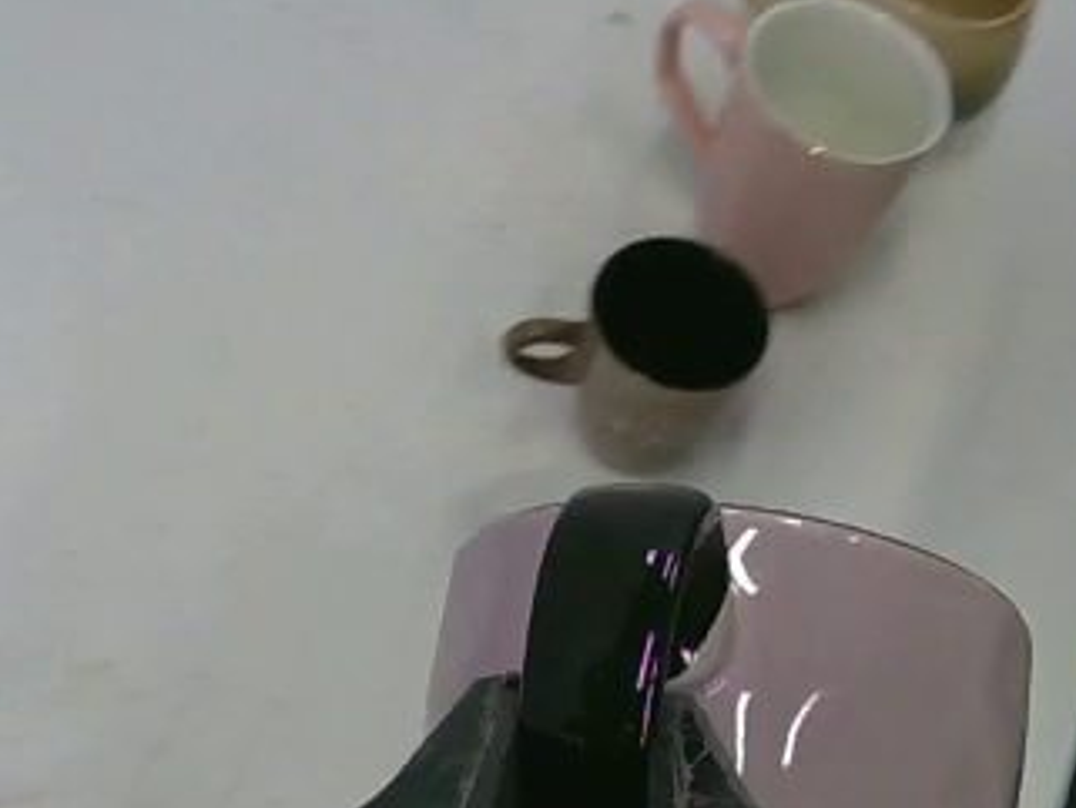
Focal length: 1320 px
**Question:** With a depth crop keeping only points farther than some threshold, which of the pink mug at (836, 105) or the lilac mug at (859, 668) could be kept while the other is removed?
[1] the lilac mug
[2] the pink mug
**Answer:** 2

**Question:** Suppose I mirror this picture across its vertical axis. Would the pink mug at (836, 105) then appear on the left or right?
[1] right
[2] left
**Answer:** 2

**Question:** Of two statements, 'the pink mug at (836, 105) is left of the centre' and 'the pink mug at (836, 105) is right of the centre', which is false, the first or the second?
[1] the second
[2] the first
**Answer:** 2

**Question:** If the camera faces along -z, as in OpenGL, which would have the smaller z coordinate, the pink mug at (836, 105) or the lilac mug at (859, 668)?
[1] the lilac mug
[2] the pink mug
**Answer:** 2

